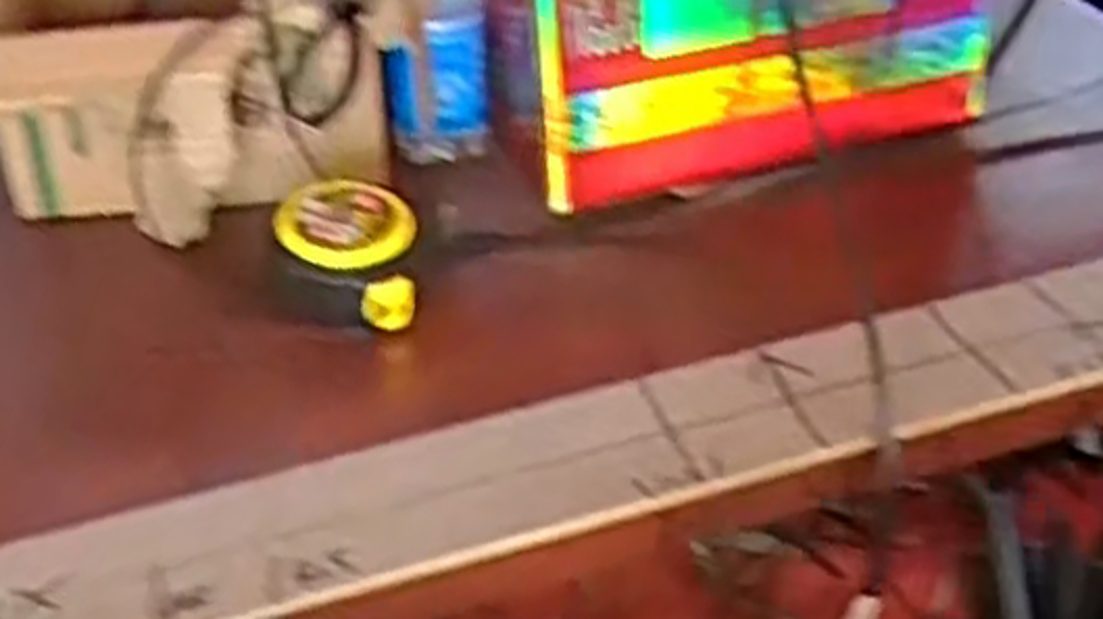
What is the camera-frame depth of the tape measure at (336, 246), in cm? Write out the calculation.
Edges: (344, 178), (345, 322)
Physical size parallel to the image plane: about 7.5 cm
Size in the image = sqrt((345 - 344)^2 + (322 - 178)^2) = 144 px
Focal length: about 1450 px
Distance = focal length * physical size / size in the image = 1450 * 7.5 / 144 = 75.5 cm
